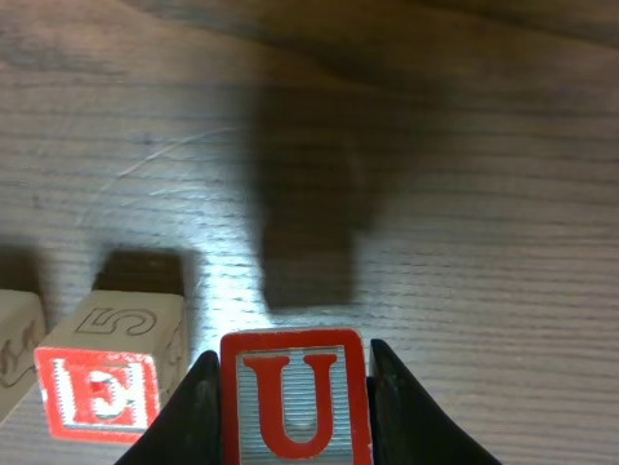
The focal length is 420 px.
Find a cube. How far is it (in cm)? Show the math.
Location: (293, 372)
Endpoints: (222, 400), (367, 395)
Apparent size = sqrt((367 - 222)**2 + (400 - 395)**2) = 145 px
Real size ~ 2.9 cm
Distance from the camera = focal length * real size / apparent size = 420 * 2.9 / 145 = 8.4 cm
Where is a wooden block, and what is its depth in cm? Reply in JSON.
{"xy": [112, 355], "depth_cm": 10.2}
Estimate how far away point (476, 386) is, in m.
0.137
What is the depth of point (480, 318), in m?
0.128
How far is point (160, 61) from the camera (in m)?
0.107
